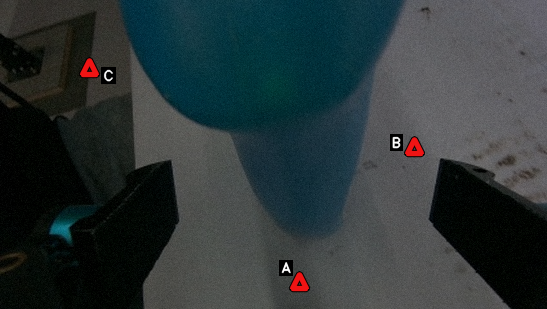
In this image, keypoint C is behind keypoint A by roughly 110 cm.
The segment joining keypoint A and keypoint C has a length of 147 cm.
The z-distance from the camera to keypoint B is 18 cm.
